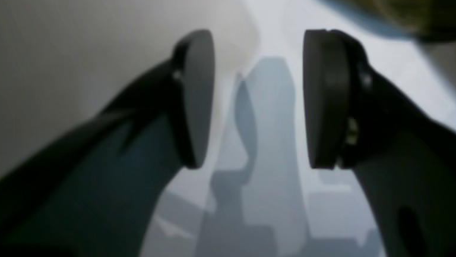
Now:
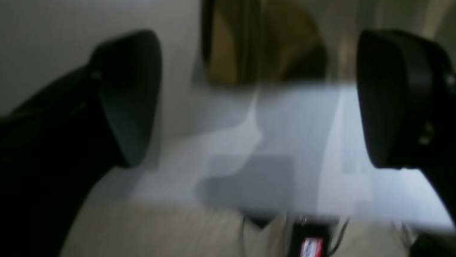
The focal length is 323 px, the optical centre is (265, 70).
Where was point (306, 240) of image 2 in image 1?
out of view
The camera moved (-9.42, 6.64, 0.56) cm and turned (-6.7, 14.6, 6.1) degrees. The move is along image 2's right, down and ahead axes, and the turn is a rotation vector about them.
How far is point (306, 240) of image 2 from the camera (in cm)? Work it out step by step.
Same point in image 1: out of view, so can't triangulate
Estimated depth: about 81.9 cm
